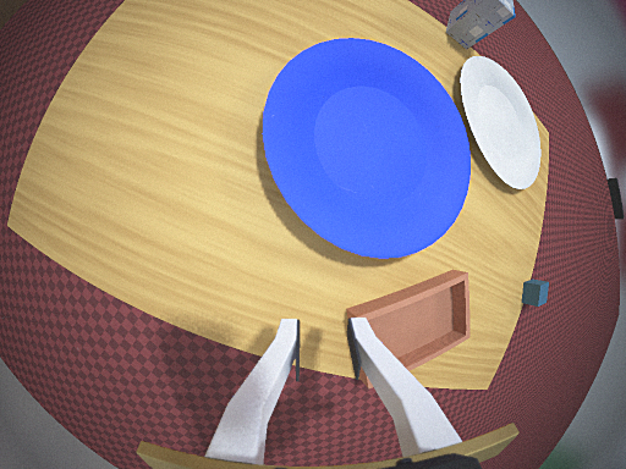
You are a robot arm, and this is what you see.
which farther pixel (269, 181) vs the tray at (419, 320) - The tray at (419, 320).
farther item, the cube at (534, 292) vs the plate at (367, 147) - The cube.
viewer distance to the box at (478, 20) - 0.185 m.
Distance (the tray at (419, 320), the cube at (534, 292)) - 0.190 m.
